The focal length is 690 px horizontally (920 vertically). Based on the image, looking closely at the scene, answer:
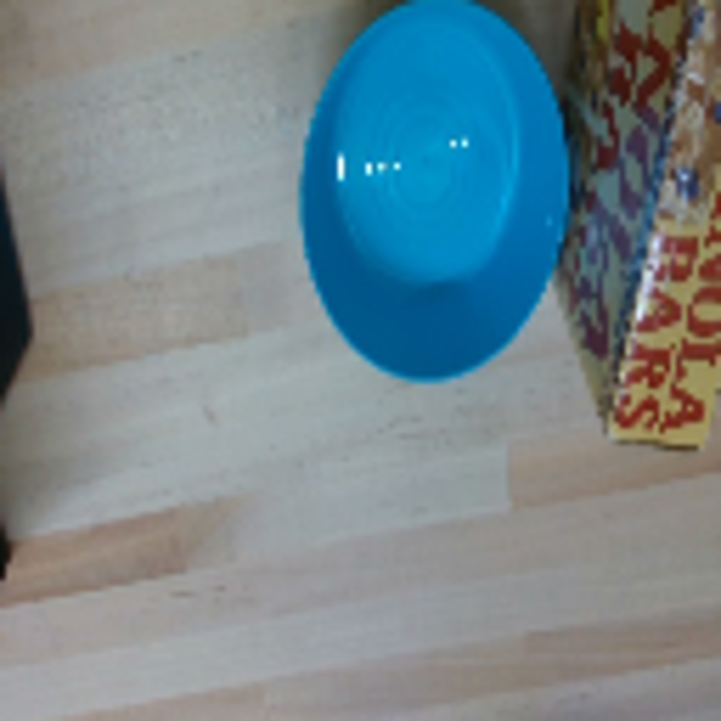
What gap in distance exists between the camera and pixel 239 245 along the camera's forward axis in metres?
0.346

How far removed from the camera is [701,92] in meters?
0.208

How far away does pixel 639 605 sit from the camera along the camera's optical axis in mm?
433

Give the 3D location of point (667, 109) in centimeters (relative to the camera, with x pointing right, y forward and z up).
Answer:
(9.5, 21.8, 5.8)

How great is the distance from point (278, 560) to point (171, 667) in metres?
0.096

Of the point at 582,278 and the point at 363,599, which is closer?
the point at 582,278

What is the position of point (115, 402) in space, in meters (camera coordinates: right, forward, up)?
(-0.133, 0.377, -0.018)

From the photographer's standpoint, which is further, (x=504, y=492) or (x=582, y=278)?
(x=504, y=492)

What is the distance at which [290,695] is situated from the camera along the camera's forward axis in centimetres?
45.6

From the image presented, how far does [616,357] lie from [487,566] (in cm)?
20.1

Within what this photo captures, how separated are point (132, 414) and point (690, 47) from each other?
0.968 ft

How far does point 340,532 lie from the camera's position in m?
0.411

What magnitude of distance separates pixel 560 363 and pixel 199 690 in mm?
276

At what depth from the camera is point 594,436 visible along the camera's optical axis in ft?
1.275

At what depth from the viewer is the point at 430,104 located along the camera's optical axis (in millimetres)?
321

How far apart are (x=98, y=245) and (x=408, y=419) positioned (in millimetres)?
174

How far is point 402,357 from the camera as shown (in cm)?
33.3

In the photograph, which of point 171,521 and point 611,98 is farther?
point 171,521

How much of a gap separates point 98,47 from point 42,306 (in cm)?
10.5

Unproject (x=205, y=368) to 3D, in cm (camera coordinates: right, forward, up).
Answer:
(-8.3, 37.0, -0.4)

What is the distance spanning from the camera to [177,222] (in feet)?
1.118
